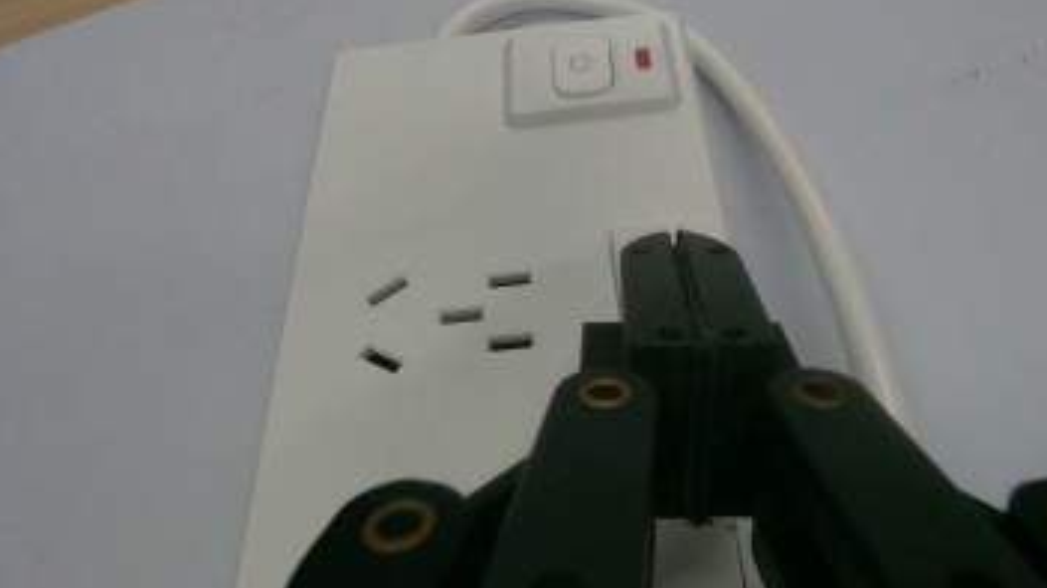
Input: Suppose the push switch leans over sideways onto the strip. Which side of the push switch should be propped, right or left, camera's view?
[A] left
[B] right
Output: [A] left
Input: To widen the gap between the strip and the push switch by moving only the strip, should it be shoved right or left in the image?
[A] right
[B] left
Output: [B] left
